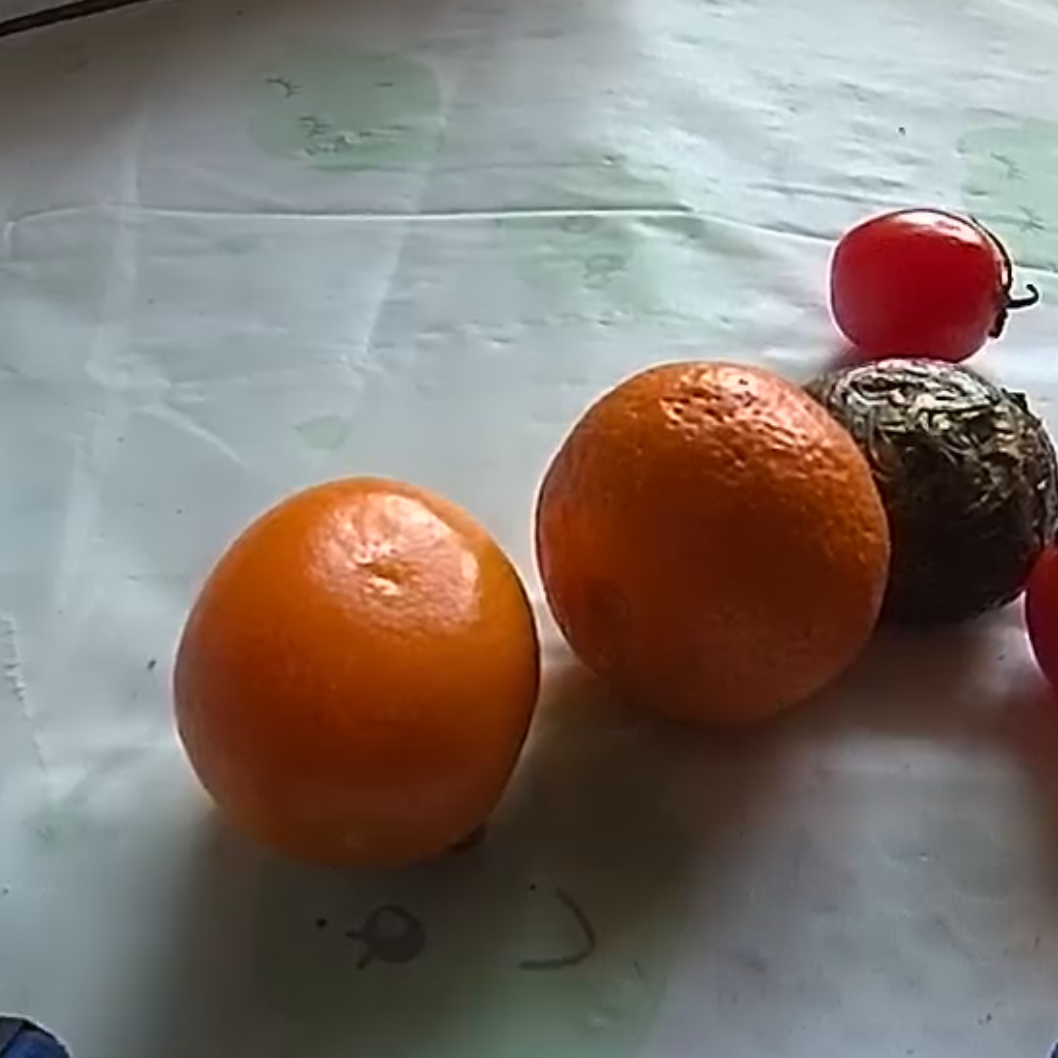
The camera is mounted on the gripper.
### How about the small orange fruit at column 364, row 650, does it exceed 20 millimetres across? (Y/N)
Y

